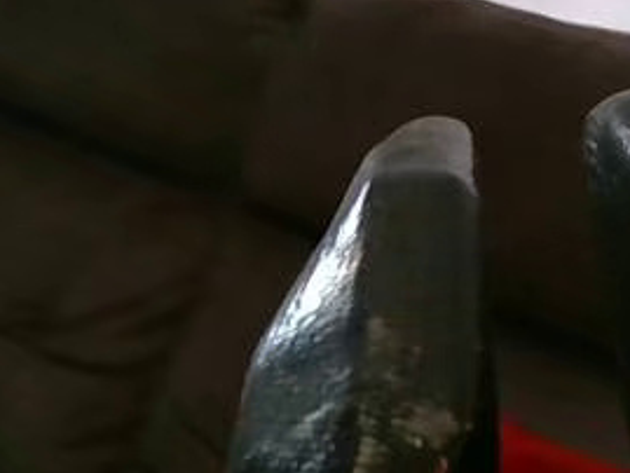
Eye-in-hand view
estimated depth of the spot at pixel [115, 26]:
31.7 inches
the spot at pixel [249, 132] observed depth:
29.7 inches
the spot at pixel [174, 188] depth from viewpoint:
31.6 inches
the spot at pixel [420, 305] to the spot at pixel [249, 104] dist:
27.6 inches
the spot at pixel [420, 305] depth (from camera):
2.4 inches
depth to the spot at pixel [249, 104]:
29.6 inches
the spot at pixel [125, 169] camera depth:
32.5 inches
